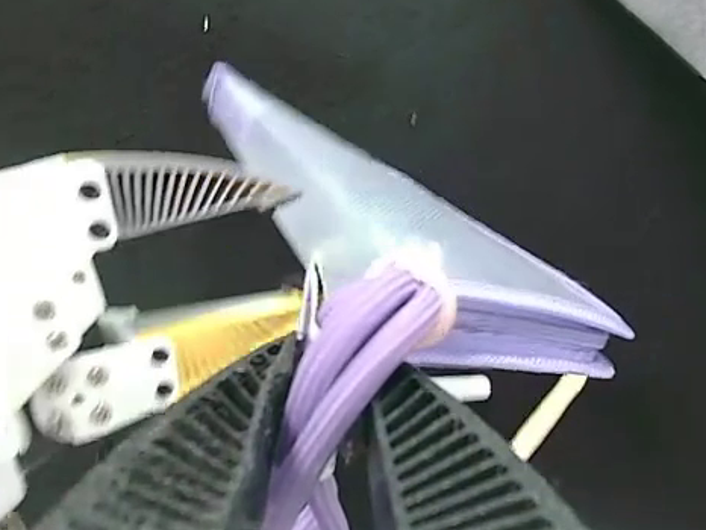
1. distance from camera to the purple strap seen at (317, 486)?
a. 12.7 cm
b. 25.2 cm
a.
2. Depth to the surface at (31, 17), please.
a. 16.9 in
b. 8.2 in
a.
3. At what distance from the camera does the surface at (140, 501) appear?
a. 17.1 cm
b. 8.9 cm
b.
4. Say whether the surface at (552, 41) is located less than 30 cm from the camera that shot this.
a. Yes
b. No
b.
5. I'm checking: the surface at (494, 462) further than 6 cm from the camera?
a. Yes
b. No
a.
